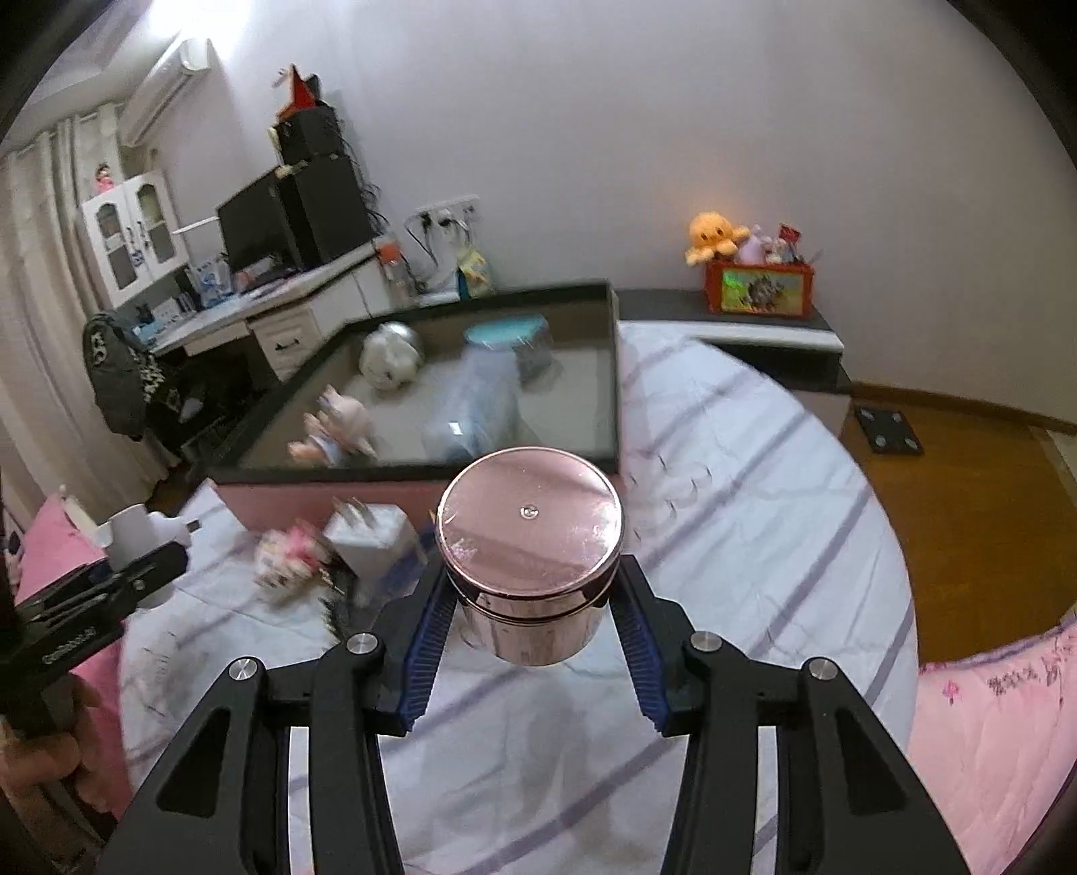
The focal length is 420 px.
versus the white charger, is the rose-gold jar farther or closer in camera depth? closer
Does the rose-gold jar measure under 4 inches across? yes
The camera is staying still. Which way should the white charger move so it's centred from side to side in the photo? right
